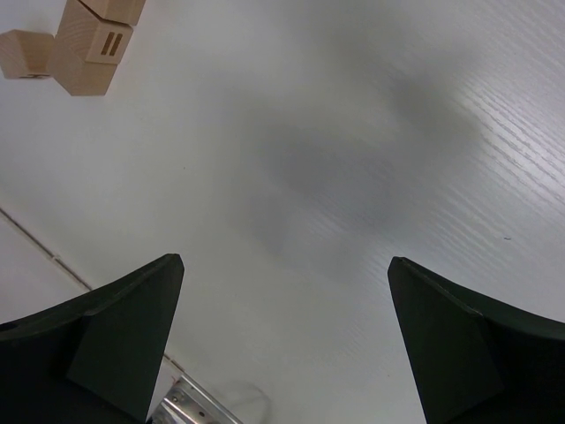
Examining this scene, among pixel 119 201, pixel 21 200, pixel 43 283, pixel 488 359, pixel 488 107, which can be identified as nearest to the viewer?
pixel 488 359

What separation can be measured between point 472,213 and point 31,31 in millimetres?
363

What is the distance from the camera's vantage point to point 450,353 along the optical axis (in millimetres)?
94

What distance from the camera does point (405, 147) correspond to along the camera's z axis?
0.690 ft

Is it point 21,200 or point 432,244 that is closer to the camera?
point 432,244

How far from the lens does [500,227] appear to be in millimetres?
206

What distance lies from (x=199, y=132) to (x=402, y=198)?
15.2 cm

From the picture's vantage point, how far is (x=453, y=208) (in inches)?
8.33

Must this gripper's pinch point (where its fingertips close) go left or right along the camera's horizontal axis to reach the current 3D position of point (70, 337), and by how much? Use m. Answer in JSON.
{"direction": "left", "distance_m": 0.044}

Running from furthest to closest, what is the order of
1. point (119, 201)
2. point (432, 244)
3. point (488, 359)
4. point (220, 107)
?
point (119, 201) → point (220, 107) → point (432, 244) → point (488, 359)

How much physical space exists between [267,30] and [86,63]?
0.129 m

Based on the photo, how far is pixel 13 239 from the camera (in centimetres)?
37.6

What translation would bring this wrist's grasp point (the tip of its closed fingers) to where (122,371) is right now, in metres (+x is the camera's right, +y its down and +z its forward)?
(-0.044, 0.022, -0.052)

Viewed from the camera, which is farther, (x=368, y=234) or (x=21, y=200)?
(x=21, y=200)

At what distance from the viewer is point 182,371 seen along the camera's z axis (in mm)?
355

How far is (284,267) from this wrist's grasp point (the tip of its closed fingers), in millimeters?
122

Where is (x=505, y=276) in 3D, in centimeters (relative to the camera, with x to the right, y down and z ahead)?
(13.4, 3.7, 21.3)

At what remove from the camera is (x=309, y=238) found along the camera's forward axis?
0.253m

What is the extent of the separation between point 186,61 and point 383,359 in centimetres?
26.2

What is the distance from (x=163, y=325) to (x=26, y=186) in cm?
31.9

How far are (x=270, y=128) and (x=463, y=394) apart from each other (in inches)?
7.52

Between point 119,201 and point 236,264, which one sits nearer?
point 236,264

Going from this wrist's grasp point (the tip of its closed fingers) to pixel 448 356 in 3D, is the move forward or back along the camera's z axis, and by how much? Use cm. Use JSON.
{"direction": "back", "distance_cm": 5.3}

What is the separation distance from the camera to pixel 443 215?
21.5 centimetres

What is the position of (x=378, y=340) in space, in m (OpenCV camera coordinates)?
(0.067, 0.094, 0.261)

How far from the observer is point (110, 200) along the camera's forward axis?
0.312 metres

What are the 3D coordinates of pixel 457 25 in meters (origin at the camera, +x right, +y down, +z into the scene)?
(0.089, -0.101, 0.181)
